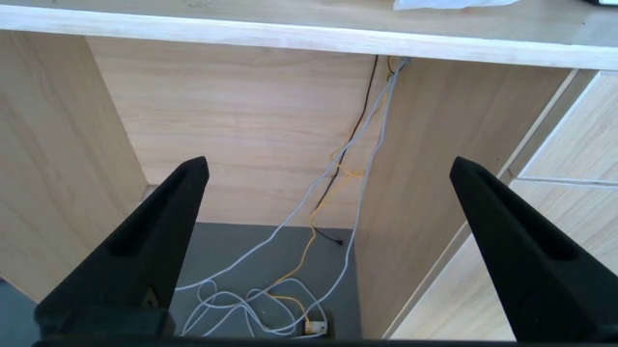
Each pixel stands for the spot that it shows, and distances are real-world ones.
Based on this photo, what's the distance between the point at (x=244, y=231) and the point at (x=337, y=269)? 0.377 m
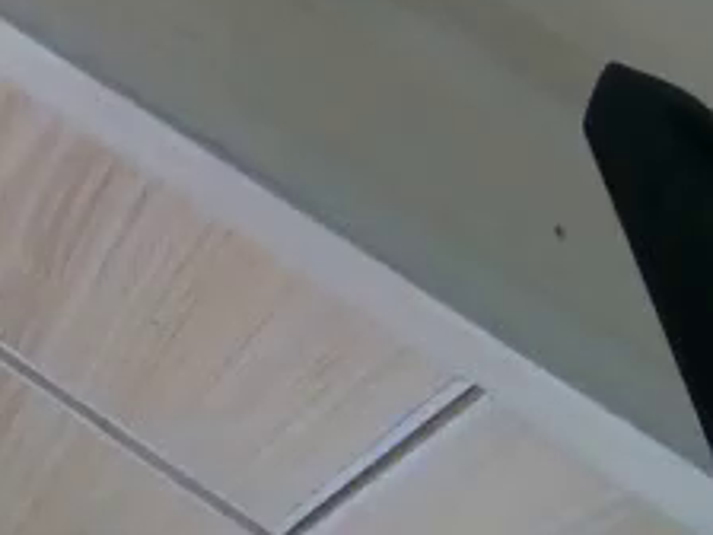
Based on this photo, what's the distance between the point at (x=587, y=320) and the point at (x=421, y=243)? 0.051 m
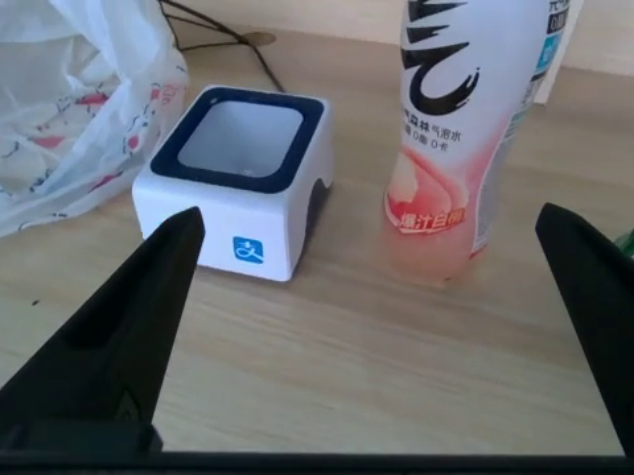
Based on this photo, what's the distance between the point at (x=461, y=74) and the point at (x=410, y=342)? 0.147 m
